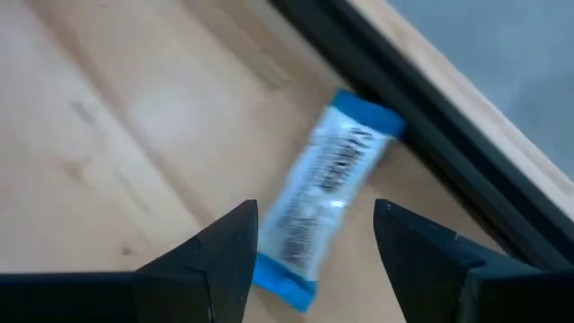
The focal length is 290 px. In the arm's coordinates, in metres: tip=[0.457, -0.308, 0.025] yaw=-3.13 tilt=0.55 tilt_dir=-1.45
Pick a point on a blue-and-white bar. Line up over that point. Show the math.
Blue-and-white bar: at (325, 202)
Where the gripper would land: (320, 211)
Gap right in the picture ≈ 0.002 m
Gap up in the picture ≈ 0.004 m
Picture right, in the arm's axes = (cos(yaw), sin(yaw)) = (cos(-3.13), sin(-3.13)) = (-1.000, -0.012)
Picture up, in the arm's axes = (-sin(yaw), cos(yaw)) = (0.012, -1.000)
Move = gap right × picture right + gap up × picture up = 0.002 × (-1.000, -0.012) + 0.004 × (0.012, -1.000) = (-0.002, -0.004) m
Target = tip + move = (0.457, -0.308) + (-0.002, -0.004) = (0.455, -0.312) m
Length of the move = √((-0.002)² + (-0.004)²) = 0.004 m
Already lined up (within 0.02 m)? 0.004 < 0.02, so yes
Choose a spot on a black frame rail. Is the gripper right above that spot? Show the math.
Black frame rail: at (421, 144)
Where the gripper would land: (320, 211)
Gap right in the picture ≈ 0.044 m
Gap up in the picture ≈ 0.028 m
Picture right, in the arm's axes = (cos(yaw), sin(yaw)) = (cos(-3.13), sin(-3.13)) = (-1.000, -0.012)
Picture up, in the arm's axes = (-sin(yaw), cos(yaw)) = (0.012, -1.000)
Move = gap right × picture right + gap up × picture up = 0.044 × (-1.000, -0.012) + 0.028 × (0.012, -1.000) = (-0.044, -0.029) m
Target = tip + move = (0.457, -0.308) + (-0.044, -0.029) = (0.413, -0.337) m
Length of the move = √((-0.044)² + (-0.029)²) = 0.053 m
Lined up (within 0.02 m)? 0.053 ≥ 0.02, so no
